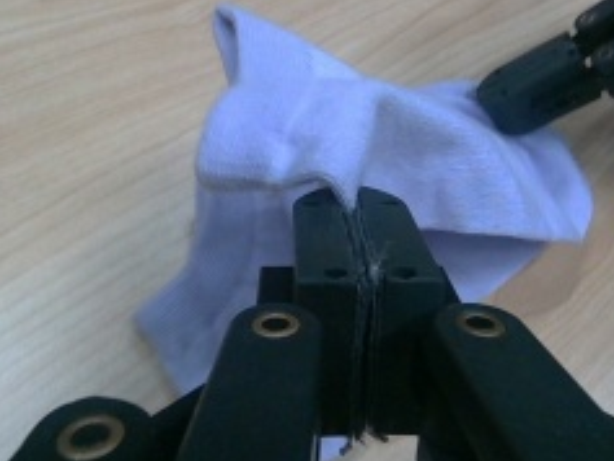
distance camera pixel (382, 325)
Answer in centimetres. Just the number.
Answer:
7.6
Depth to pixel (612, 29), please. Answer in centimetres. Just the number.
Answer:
20.6
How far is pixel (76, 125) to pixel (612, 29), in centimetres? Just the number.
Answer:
20.2
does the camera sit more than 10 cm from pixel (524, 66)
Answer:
yes
